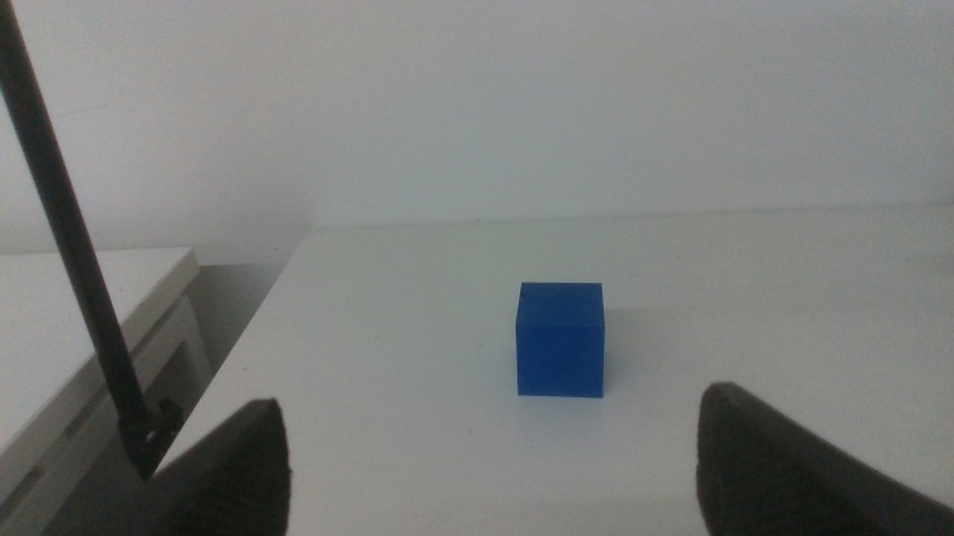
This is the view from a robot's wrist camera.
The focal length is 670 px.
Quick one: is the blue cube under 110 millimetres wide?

yep

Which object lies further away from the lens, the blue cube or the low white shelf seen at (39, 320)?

The farther one is the low white shelf.

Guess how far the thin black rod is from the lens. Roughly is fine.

Around 412 millimetres.

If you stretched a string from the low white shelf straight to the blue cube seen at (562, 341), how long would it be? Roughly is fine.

Looks like 414 millimetres.

